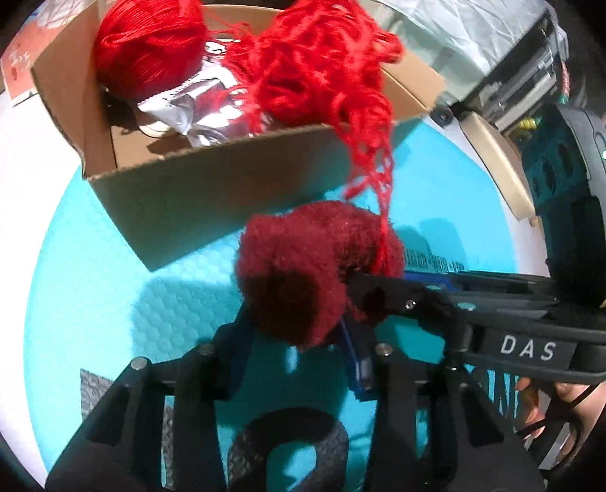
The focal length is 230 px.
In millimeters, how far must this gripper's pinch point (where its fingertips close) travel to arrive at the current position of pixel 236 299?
34

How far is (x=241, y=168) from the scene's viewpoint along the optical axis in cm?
8.3

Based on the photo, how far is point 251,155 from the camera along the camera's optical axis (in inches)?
3.07

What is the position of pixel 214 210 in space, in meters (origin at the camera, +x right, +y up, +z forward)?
(-0.037, 0.015, 0.102)

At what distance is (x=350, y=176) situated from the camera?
0.184 metres

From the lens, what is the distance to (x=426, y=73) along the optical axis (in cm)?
14.4

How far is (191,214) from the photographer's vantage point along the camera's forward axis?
0.093 metres

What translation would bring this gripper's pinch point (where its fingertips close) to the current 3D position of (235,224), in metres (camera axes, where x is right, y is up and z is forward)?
(-0.035, 0.046, 0.003)

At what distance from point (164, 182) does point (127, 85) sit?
0.388 feet

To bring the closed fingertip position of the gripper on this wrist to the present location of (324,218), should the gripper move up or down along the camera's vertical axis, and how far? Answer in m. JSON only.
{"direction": "up", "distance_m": 0.046}

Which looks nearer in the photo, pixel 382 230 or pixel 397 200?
pixel 382 230

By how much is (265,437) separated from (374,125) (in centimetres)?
17.6

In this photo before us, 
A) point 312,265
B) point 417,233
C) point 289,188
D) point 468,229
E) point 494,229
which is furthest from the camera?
point 494,229

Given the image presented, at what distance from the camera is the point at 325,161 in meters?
0.122

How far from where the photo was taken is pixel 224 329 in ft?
0.293

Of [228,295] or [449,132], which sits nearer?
[228,295]

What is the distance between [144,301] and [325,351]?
0.377ft

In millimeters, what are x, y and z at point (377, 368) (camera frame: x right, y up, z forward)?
(29, -44, 70)

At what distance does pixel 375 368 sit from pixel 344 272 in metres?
0.049

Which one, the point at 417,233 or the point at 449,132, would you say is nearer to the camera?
the point at 417,233

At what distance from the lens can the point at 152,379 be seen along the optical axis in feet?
0.204

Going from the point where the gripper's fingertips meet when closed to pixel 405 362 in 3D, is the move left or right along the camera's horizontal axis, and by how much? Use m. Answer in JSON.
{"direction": "right", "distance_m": 0.038}

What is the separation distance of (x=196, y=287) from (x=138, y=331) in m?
0.046

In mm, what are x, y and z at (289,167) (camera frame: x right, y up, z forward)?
(-3, 35, 105)

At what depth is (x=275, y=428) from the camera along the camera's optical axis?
4.19 inches

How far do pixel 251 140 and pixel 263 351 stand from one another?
4.38 inches

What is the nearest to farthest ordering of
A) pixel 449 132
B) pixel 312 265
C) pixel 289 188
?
pixel 312 265 < pixel 289 188 < pixel 449 132
